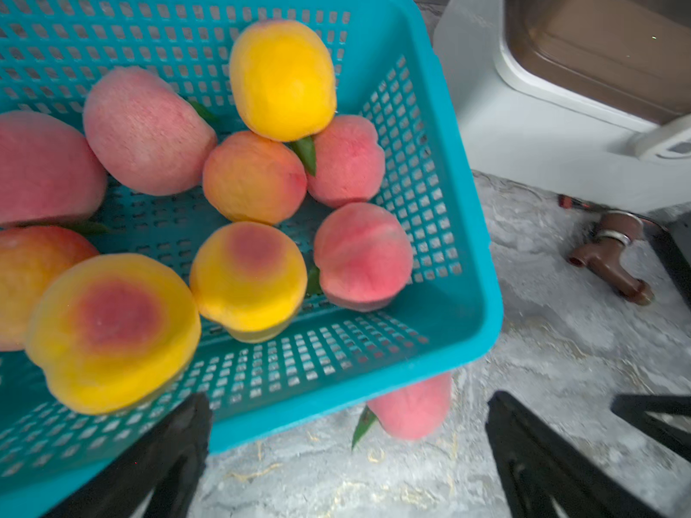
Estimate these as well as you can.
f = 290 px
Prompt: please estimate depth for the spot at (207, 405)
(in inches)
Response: 3.8 inches

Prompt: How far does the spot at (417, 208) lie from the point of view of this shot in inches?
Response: 9.4 inches

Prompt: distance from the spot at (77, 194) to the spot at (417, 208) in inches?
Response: 9.5 inches

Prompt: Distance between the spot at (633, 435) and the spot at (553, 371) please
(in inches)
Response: 4.6 inches

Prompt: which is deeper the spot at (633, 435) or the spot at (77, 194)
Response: the spot at (633, 435)

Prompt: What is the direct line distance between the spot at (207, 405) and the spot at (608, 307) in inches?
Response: 17.0 inches

